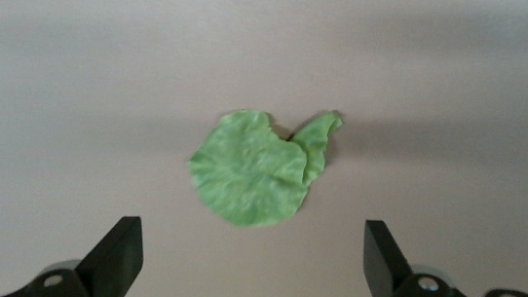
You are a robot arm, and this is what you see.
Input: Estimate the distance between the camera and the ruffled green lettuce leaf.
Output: Approximately 0.332 m.
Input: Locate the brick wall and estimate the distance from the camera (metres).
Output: Not in the image.
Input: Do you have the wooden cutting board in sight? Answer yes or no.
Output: No.
